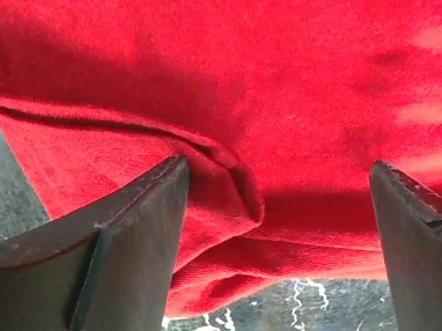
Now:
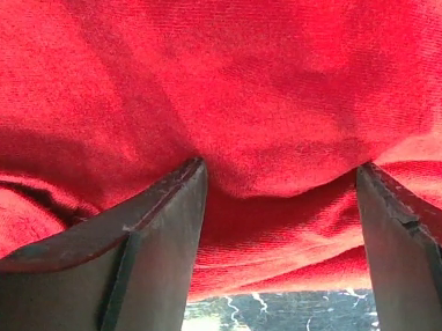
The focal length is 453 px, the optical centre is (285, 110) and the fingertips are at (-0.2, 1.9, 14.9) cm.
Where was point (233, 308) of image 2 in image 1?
[296, 302]
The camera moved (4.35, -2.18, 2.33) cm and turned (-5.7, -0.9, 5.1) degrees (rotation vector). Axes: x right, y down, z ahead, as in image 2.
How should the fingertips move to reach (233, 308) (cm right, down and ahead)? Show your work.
In image 1: (296, 302)
Lens distortion: small
With the camera's turn undone = (296, 302) rotated by (5.7, 0.9, -5.1) degrees = (317, 249)
Parallax in x = 317 - 233 = 84 px
Pixels from centre = 317 - 285 = 32 px
Depth = (focal length × move right - pixels from centre × move ahead) / parallax = (453 × 4.35 - 32 × 2.33) / 84 = (1970.55 - 74.56) / 84 = 1895.99 / 84 = 22.6 cm
Right of the camera = (x - centre x) × depth / focal length = (233 - 285) × 22.6 / 453 = -2.6 cm
Down from the camera = (y - centre y) × depth / focal length = (308 - 110) × 22.6 / 453 = 9.9 cm
Offset = (right, down, depth) - fingertips = (-2.6, 9.9, 22.6) - (-0.2, 1.9, 14.9) = (-2.4, 8.0, 7.7) cm
Would the fingertips close on that exact spot? no
